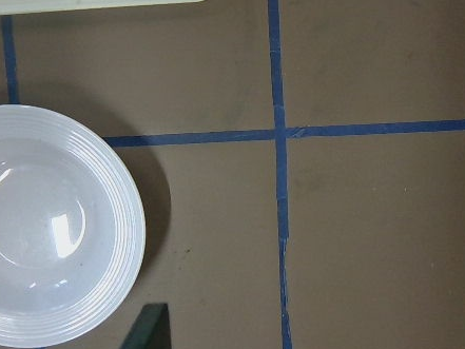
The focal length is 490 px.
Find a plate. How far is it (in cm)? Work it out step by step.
Position in the image: (43, 232)
Opposite edges: (42, 109), (42, 346)
Apparent size = 346 - 109 = 237 px
Real size ≈ 22.2 cm
Distance from the camera = focal length * real size / apparent size = 490 * 22.2 / 237 = 45.9 cm
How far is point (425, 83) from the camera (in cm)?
46.4
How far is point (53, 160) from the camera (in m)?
0.451
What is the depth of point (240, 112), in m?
0.464
